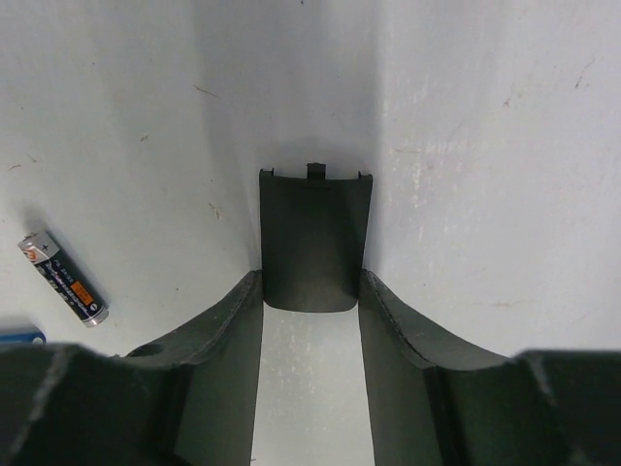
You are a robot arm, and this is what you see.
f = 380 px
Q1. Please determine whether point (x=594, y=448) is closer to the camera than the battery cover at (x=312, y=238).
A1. yes

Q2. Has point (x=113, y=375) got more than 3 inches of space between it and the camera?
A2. no

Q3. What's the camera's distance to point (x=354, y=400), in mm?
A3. 186

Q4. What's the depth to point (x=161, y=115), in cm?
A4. 12

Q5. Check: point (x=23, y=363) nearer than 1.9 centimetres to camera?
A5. no

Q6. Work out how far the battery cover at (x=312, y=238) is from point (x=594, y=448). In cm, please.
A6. 11

